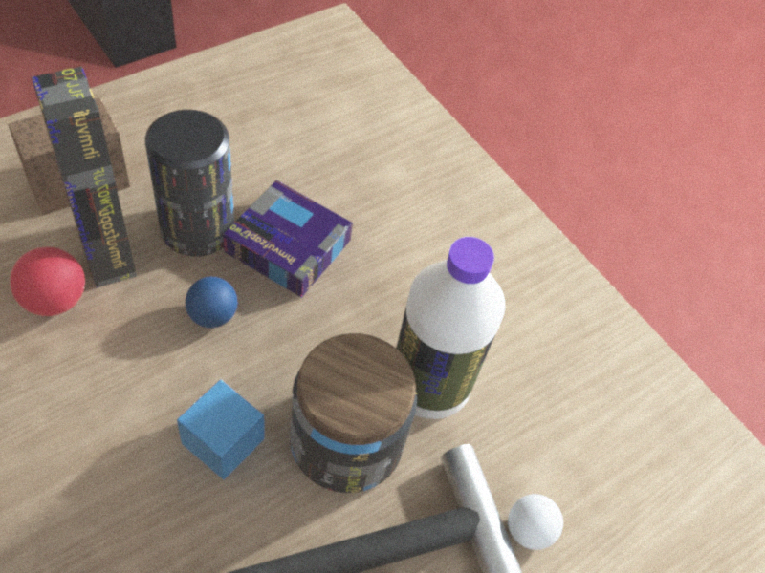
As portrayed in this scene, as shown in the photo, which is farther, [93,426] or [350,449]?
[93,426]

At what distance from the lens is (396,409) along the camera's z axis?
580 mm

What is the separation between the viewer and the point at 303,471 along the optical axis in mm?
641

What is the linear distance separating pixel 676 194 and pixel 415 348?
1385 mm

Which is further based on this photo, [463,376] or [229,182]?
[229,182]

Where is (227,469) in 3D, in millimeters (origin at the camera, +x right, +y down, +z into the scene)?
(-116, 137, 631)

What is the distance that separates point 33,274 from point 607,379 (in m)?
0.480

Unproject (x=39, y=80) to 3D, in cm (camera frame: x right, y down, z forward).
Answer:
(-23.7, -14.2, 58.4)

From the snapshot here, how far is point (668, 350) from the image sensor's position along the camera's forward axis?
2.468ft

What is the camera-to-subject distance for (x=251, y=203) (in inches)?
31.30

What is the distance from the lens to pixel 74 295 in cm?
68.1

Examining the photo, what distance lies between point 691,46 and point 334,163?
1615 millimetres

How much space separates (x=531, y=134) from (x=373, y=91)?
1057mm

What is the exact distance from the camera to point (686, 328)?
64.36 inches

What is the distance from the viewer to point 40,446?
2.100 feet

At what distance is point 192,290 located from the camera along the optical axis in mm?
689

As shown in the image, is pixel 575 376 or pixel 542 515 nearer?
pixel 542 515
